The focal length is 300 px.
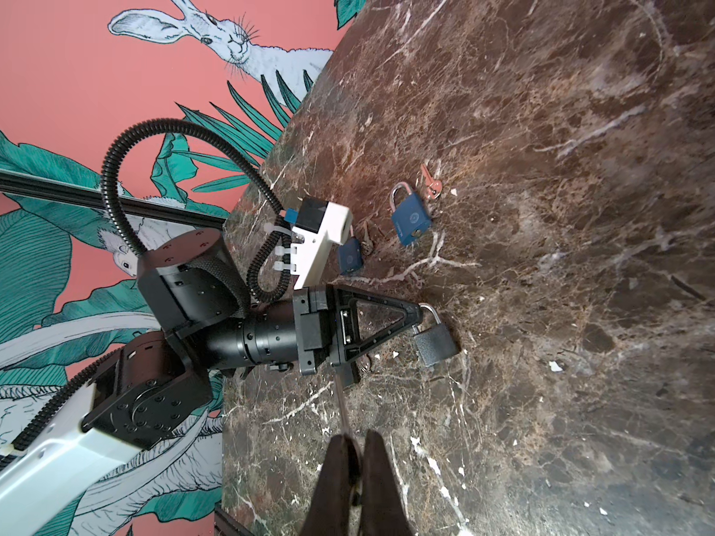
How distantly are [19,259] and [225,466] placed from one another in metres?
0.637

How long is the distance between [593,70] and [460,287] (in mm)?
167

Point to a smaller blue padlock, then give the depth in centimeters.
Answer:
(349, 257), 37.8 centimeters

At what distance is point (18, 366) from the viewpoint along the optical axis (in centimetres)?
59.6

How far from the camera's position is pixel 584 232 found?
0.203m

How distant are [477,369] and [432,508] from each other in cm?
12.9

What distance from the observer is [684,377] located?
0.160 meters

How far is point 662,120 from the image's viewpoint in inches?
7.11

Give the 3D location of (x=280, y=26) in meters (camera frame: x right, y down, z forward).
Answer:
(-0.124, -0.360, 0.489)

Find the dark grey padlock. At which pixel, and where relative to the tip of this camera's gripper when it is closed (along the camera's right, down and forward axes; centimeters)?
(436,345), offset (7.3, 1.1, 17.4)

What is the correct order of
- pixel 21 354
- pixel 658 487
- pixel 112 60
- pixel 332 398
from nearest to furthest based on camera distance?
pixel 658 487 → pixel 332 398 → pixel 112 60 → pixel 21 354

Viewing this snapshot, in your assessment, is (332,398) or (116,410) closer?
(116,410)

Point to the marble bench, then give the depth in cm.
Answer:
(577, 242), 20.5 cm

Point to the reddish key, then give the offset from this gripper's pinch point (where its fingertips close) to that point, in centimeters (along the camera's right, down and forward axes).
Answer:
(432,184), offset (7.7, -13.1, 21.2)

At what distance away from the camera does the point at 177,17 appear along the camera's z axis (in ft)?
1.518

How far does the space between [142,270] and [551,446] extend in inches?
12.22

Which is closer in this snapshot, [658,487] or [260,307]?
[658,487]

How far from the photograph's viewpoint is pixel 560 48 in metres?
0.228

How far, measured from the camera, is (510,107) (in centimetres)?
25.2

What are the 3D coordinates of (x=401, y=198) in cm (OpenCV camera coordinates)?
(4.8, -7.1, 33.7)

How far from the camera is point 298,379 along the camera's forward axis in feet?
1.547
